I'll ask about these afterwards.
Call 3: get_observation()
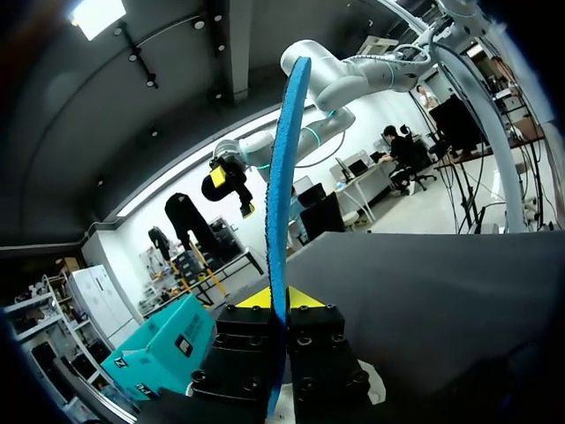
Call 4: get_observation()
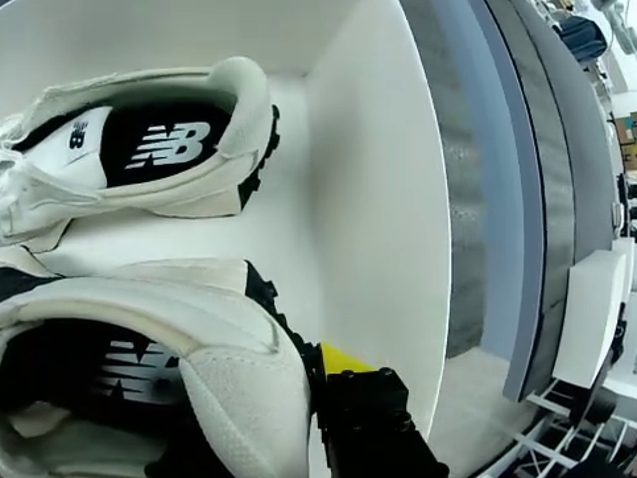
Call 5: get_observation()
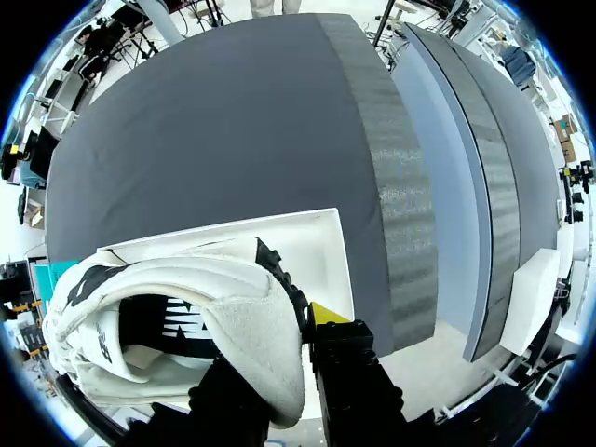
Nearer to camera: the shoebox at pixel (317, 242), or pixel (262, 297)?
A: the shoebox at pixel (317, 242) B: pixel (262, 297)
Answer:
B
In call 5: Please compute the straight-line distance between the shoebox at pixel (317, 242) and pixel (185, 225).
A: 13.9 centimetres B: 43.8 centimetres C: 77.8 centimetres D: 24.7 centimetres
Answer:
D
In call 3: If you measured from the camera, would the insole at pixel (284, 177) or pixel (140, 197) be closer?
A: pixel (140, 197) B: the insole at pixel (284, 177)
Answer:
B
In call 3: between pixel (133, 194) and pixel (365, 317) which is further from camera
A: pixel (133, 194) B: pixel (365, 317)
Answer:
A
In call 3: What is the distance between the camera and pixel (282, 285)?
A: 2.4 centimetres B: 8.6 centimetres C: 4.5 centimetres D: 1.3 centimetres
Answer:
B
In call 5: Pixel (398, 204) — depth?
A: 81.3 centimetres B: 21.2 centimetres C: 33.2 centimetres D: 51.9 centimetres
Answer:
C
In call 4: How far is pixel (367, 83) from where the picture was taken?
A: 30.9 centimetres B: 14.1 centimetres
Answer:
B
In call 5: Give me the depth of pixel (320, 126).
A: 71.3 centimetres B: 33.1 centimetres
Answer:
B
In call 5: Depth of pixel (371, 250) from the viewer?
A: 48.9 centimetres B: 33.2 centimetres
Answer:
B
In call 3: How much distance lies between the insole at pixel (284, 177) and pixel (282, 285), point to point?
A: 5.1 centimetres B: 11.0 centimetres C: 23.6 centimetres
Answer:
A
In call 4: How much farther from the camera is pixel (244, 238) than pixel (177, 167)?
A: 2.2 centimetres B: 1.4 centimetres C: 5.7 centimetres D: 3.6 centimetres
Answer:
C
